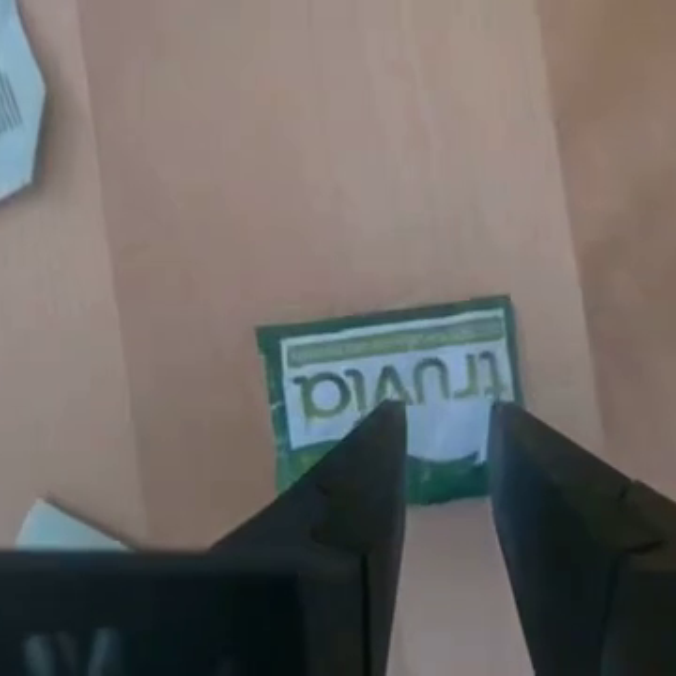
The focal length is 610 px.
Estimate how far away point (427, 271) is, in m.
0.12
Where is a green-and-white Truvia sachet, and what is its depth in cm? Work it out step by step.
Position in the image: (425, 357)
Opposite edges: (275, 425), (521, 392)
Apparent size = sqrt((521 - 275)**2 + (425 - 392)**2) = 248 px
Physical size ~ 4.9 cm
Depth = focal length * physical size / apparent size = 610 * 4.9 / 248 = 12.1 cm
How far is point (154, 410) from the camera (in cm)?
11.9
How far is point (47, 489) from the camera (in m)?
0.12
